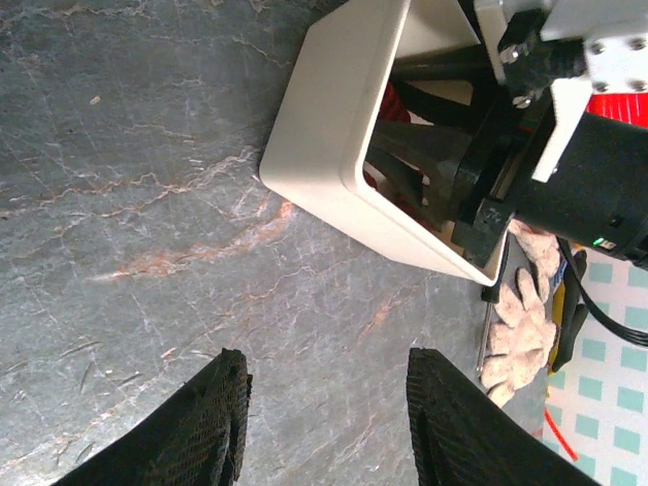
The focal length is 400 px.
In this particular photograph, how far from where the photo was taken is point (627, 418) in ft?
1.950

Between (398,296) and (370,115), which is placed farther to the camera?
(398,296)

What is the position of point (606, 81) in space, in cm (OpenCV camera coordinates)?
(8.7, -5.0, 12.1)

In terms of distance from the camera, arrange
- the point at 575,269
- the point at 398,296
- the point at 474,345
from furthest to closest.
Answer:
1. the point at 575,269
2. the point at 474,345
3. the point at 398,296

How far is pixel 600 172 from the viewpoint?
157 mm

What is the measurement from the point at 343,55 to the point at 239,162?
0.068m

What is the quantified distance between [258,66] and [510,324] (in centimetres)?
38.1

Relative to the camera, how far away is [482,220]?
17.0 centimetres

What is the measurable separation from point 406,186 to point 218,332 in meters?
0.119

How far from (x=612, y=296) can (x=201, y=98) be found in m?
0.682

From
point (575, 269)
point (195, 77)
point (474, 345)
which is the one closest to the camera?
point (195, 77)

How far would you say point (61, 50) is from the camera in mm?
143

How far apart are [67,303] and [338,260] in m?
0.144

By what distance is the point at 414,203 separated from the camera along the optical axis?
0.212 meters

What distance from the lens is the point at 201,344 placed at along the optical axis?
7.28 inches

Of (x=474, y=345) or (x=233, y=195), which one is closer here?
(x=233, y=195)

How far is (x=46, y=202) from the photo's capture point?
0.464 feet

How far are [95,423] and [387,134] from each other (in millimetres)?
176

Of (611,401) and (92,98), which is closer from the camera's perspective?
(92,98)

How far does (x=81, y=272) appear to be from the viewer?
0.491ft

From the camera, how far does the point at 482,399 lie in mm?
68

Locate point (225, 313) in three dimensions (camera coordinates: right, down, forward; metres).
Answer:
(-0.047, 0.034, 0.193)

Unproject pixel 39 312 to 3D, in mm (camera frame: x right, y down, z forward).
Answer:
(-100, 24, 141)
